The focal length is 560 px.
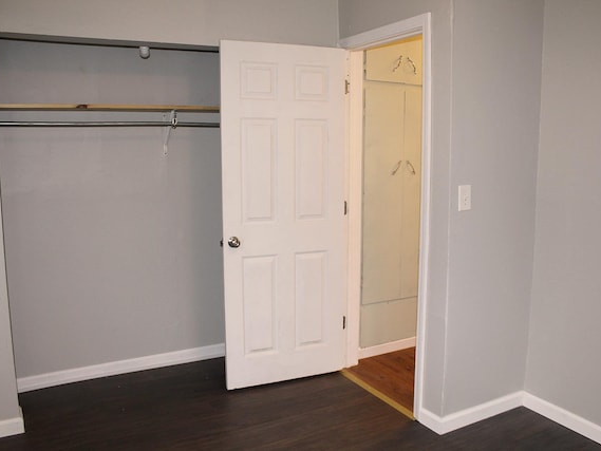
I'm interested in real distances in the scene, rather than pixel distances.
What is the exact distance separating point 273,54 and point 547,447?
2476 mm

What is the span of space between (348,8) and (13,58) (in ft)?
6.25

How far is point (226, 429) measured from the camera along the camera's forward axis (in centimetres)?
288

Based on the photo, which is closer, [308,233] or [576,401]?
[576,401]

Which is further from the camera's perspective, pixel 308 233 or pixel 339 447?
pixel 308 233

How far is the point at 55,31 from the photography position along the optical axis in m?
2.82

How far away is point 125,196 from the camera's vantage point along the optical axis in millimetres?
3479

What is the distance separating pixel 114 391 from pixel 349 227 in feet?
5.59

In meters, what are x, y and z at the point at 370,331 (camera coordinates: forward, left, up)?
(3.84, -0.48, -0.72)

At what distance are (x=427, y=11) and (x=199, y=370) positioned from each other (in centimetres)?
250

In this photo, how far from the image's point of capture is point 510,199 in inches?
114

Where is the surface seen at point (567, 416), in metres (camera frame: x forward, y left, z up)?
(2.86, -1.37, -0.98)

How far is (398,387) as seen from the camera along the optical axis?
3.39 m

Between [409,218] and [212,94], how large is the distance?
1.57 meters

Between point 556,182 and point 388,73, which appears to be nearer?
point 556,182

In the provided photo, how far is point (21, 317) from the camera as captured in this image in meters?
3.31

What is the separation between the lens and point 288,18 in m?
3.26

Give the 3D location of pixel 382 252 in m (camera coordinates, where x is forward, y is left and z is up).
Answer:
(3.84, -0.56, -0.19)

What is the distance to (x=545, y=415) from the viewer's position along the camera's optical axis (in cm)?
298

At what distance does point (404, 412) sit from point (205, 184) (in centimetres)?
185

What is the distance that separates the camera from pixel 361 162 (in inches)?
141
